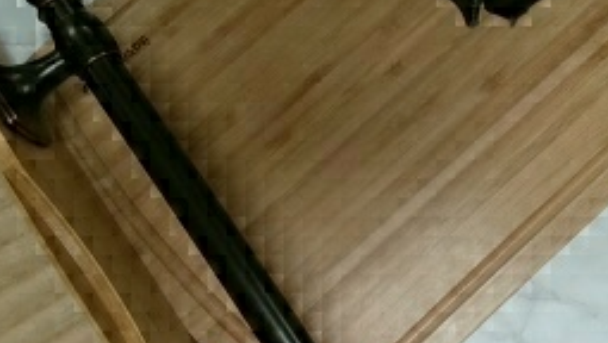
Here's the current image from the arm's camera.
The distance between the camera and point [191, 79] comes out to 43.4 cm.
Measured from the camera, point [425, 327] is 40.3 cm away.
The depth of point [530, 39] is 42.1 cm.
Point [242, 122] lies at roughly 42.8 cm from the camera.
Straight-line distance, point [191, 79] to point [342, 51]: 9.0 cm.
Going straight from point [451, 334] to point [242, 122] covers 16.8 cm.
